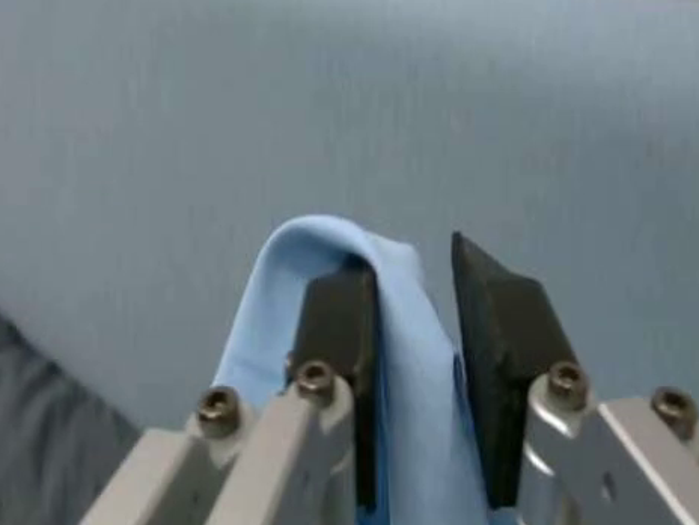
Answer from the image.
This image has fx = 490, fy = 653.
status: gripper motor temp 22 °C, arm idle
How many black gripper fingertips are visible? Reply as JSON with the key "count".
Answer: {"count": 2}
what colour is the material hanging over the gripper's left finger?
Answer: light blue
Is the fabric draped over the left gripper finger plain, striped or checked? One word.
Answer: Plain
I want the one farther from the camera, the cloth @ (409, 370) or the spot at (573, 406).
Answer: The cloth @ (409, 370)
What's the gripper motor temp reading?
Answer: 22 °C
